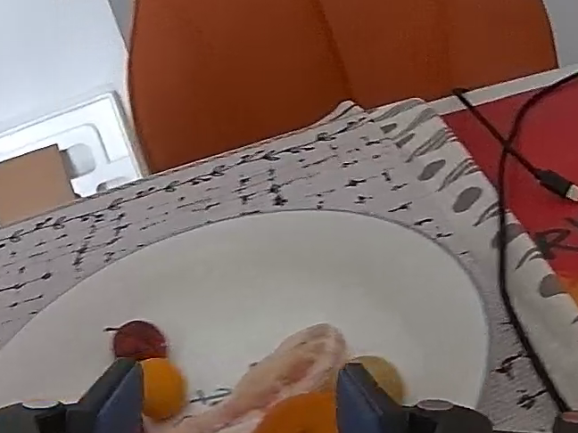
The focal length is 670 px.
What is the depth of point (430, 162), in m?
0.377
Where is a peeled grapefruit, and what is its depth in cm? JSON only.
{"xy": [289, 368], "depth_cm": 23.7}
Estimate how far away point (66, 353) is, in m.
0.290
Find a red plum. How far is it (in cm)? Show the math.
Position in the image: (139, 339)
Edges: (111, 343), (165, 337)
Apparent span = √((165 − 111)² + (343 − 337)²) = 54 px
Physical span ≈ 2.4 cm
Distance from the camera = focal length × physical span ÷ apparent span = 670 × 2.4 ÷ 54 = 29.8 cm
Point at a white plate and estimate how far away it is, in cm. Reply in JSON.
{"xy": [396, 243], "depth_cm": 26.6}
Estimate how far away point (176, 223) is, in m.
0.412
